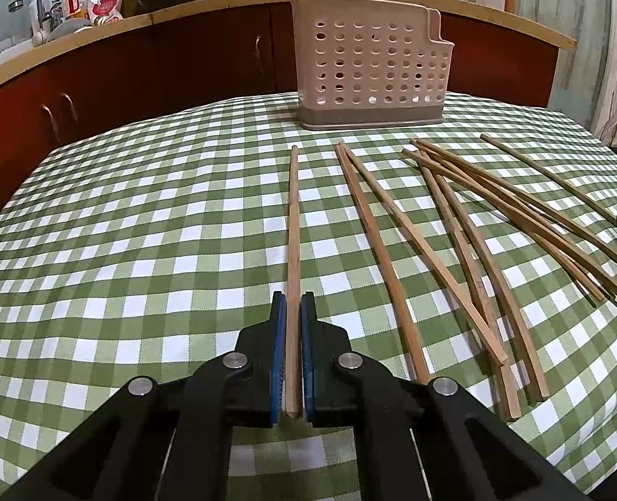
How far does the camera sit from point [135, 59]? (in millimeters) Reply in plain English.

From the look of it, point [135, 59] is 590 millimetres from the camera.

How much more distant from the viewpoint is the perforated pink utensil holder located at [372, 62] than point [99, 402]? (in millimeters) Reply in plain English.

The extra depth of the perforated pink utensil holder located at [372, 62] over point [99, 402] is 157 millimetres.

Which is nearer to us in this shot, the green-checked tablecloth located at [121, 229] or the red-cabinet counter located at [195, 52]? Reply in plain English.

In the comparison between the green-checked tablecloth located at [121, 229] and the red-cabinet counter located at [195, 52], the closer to the camera is the green-checked tablecloth.

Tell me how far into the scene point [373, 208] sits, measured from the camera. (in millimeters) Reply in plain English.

The estimated depth of point [373, 208] from the camera is 218 millimetres.

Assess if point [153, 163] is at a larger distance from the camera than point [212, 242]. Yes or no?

Yes.

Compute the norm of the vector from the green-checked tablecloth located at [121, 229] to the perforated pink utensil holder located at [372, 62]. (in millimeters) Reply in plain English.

The vector from the green-checked tablecloth located at [121, 229] to the perforated pink utensil holder located at [372, 62] has a length of 289 millimetres.

